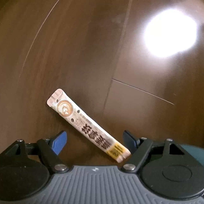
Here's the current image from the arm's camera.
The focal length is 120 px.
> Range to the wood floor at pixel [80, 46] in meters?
0.171 metres
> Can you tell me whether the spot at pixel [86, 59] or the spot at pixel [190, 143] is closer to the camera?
The spot at pixel [86, 59]
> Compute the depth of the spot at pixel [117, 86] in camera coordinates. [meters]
0.188 metres
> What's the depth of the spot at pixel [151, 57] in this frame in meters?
0.197 metres
